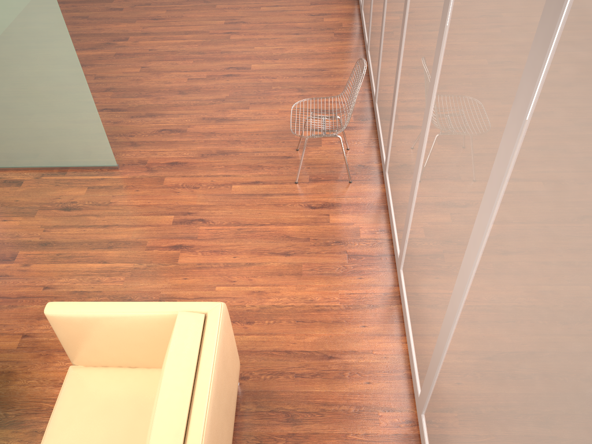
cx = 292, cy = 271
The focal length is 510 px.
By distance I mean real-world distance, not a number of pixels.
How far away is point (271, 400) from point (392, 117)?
2.16 m

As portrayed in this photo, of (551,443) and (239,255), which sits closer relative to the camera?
(551,443)

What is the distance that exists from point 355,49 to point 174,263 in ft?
11.5

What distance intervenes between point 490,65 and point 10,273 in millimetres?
3402

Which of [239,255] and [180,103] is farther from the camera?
[180,103]

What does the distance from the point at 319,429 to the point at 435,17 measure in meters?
2.16

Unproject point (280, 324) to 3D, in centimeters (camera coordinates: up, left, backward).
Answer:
(-34, 8, -328)

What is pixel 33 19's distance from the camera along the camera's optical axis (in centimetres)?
347

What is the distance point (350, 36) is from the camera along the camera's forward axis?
5878 millimetres

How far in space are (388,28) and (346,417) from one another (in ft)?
9.60

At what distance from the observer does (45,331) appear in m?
3.31

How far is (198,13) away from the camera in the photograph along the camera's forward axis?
6.44 meters

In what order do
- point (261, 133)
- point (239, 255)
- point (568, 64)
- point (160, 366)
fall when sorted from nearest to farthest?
point (568, 64)
point (160, 366)
point (239, 255)
point (261, 133)

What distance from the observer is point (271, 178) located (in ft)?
13.9

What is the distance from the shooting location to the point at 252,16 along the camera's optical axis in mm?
6323

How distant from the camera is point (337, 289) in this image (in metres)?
3.45

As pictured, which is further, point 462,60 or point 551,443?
point 462,60

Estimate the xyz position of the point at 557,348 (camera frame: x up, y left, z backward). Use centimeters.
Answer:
(-18, -62, -119)

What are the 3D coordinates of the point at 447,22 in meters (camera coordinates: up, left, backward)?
(1.06, -0.66, -2.17)

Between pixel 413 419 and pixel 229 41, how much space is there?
4.85 m

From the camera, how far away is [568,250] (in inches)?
44.9

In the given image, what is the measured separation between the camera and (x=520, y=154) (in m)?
1.41

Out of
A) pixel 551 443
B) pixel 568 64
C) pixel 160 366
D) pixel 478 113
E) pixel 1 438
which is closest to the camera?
pixel 568 64
